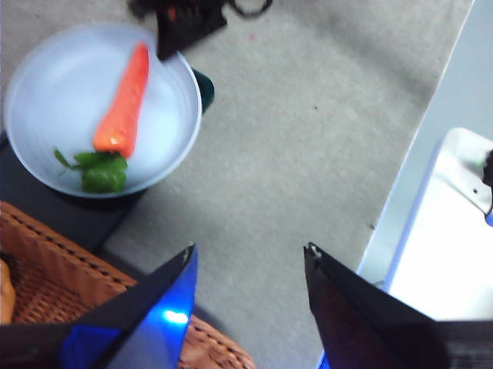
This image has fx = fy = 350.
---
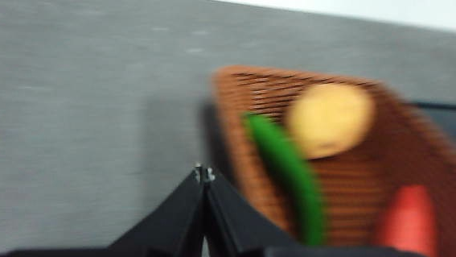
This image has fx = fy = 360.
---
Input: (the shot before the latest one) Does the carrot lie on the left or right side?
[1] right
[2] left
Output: 2
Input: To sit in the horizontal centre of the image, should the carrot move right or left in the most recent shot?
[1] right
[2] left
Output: 2
